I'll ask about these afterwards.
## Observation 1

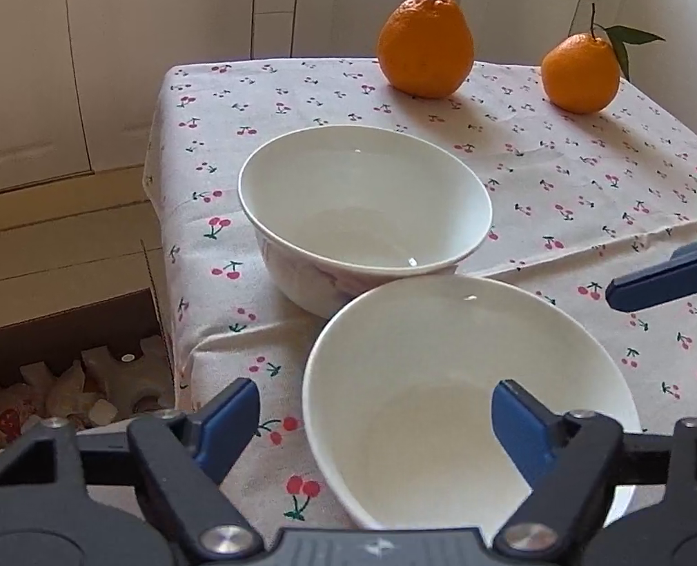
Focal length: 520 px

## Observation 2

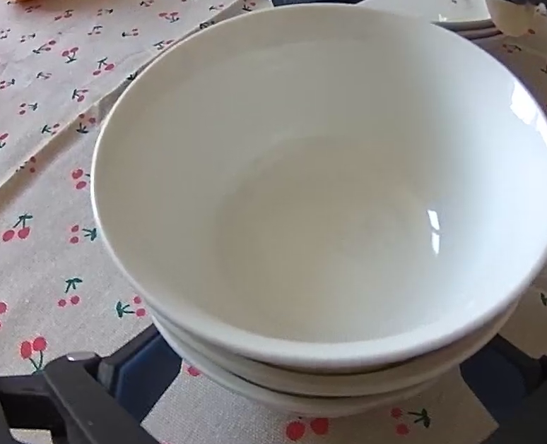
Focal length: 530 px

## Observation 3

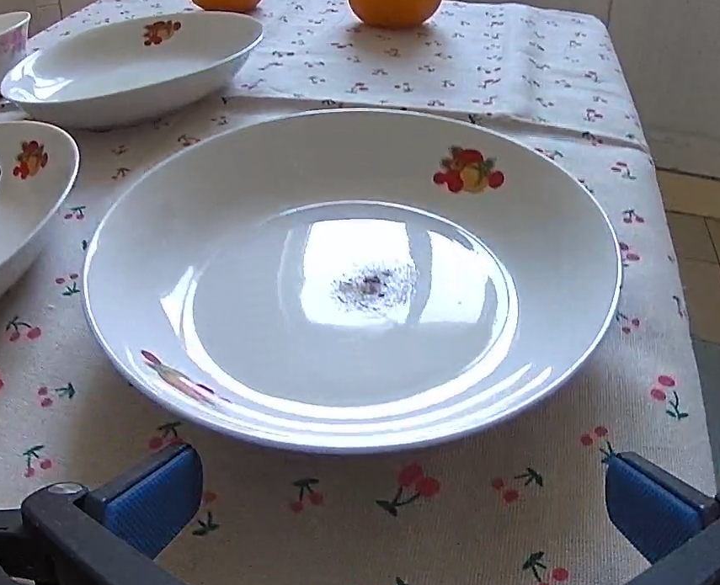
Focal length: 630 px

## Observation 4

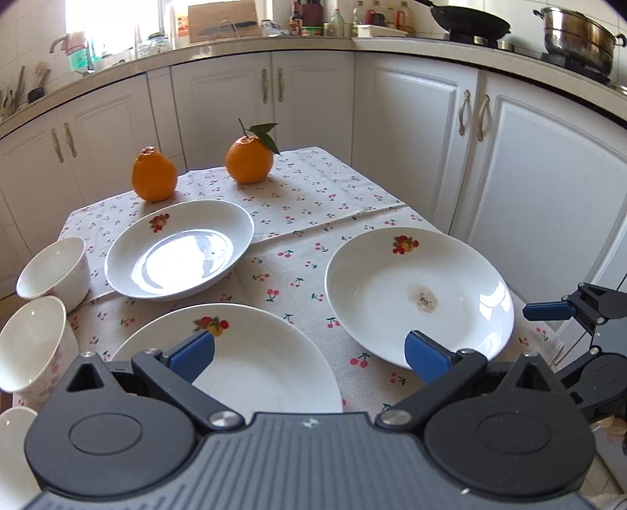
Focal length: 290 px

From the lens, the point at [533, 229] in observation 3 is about 23 cm away.
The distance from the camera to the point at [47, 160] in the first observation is 95 cm.
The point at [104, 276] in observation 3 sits 20 cm from the camera.
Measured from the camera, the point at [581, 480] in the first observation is 7 cm away.
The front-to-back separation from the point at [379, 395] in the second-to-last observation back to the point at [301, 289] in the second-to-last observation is 4 cm.
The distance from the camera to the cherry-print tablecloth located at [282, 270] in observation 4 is 31 cm.
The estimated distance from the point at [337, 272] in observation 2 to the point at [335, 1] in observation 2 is 9 cm.
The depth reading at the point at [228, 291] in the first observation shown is 24 cm.
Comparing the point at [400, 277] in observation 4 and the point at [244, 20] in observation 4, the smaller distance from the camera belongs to the point at [400, 277] in observation 4.
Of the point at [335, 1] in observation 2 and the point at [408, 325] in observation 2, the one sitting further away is the point at [335, 1] in observation 2.
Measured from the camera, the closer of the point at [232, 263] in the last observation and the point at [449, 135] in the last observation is the point at [232, 263] in the last observation.
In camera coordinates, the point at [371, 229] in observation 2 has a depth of 15 cm.
